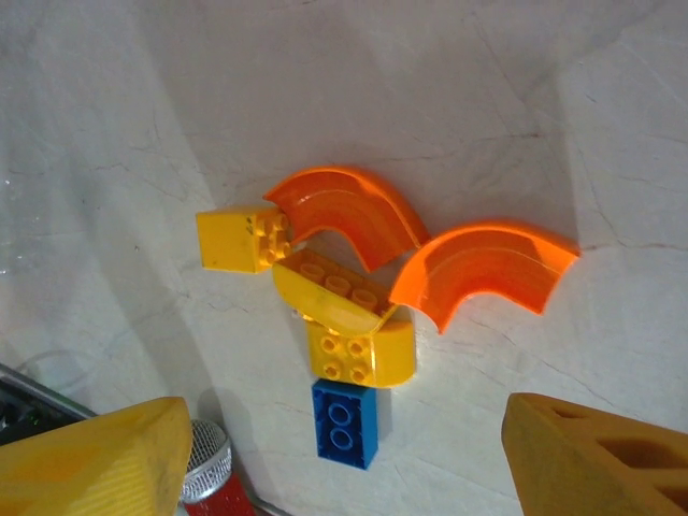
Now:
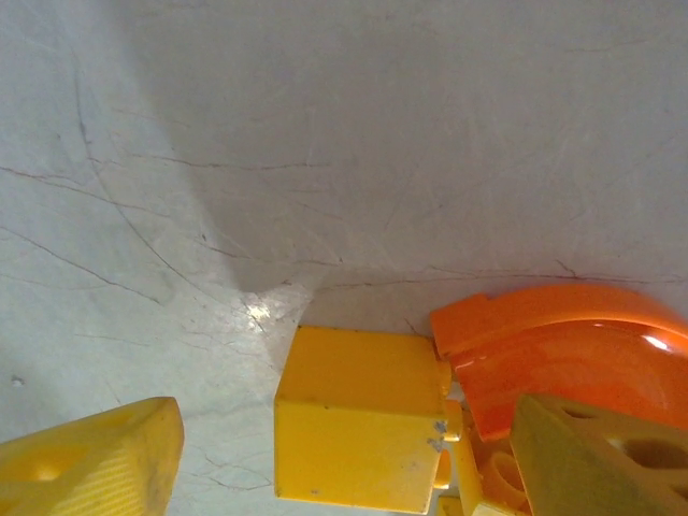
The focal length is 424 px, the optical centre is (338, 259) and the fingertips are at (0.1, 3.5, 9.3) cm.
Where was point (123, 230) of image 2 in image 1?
[169, 168]
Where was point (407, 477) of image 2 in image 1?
[244, 251]
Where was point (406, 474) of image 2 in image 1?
[243, 249]
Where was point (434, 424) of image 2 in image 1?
[246, 218]
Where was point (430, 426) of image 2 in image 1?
[245, 219]
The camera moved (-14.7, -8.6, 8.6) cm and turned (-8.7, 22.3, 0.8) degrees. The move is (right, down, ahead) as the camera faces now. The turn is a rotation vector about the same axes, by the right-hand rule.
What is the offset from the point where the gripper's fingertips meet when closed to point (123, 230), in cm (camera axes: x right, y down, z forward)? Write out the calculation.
In image 1: (169, 168)
Lens distortion: small
With the camera's turn undone = (169, 168) rotated by (8.7, -22.3, -0.8) degrees = (-93, 62)
Shift in x = -93 - 123 = -216 px
Pixels from centre = -93 - 338 = -431 px
Depth = (focal length · move right - pixels from centre · move ahead) / shift = (424 · (-14.7) - (-431) · 8.6) / (-216) = (-6232.8 - (-3706.6)) / (-216) = -2526.2 / (-216) = 11.7 cm
Right of the camera = (x - centre x) · depth / focal length = (123 - 338) · 11.7 / 424 = -5.9 cm
Down from the camera = (y - centre y) · depth / focal length = (230 - 259) · 11.7 / 424 = -0.8 cm
Offset = (right, down, depth) - fingertips = (-5.9, -0.8, 11.7) - (0.1, 3.5, 9.3) = (-6.0, -4.3, 2.4) cm
Would closing now pinch that exact spot? no
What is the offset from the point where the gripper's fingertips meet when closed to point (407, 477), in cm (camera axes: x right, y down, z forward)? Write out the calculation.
In image 1: (244, 251)
Lens distortion: small
With the camera's turn undone = (244, 251) rotated by (8.7, -22.3, -0.8) degrees = (39, 180)
Shift in x = 39 - 407 = -368 px
Pixels from centre = 39 - 338 = -299 px
Depth = (focal length · move right - pixels from centre · move ahead) / shift = (424 · (-14.7) - (-299) · 8.6) / (-368) = (-6232.8 - (-2571.4)) / (-368) = -3661.4 / (-368) = 9.9 cm
Right of the camera = (x - centre x) · depth / focal length = (407 - 338) · 9.9 / 424 = 1.6 cm
Down from the camera = (y - centre y) · depth / focal length = (477 - 259) · 9.9 / 424 = 5.1 cm
Offset = (right, down, depth) - fingertips = (1.6, 5.1, 9.9) - (0.1, 3.5, 9.3) = (1.5, 1.6, 0.6) cm
Would closing now pinch that exact spot? no
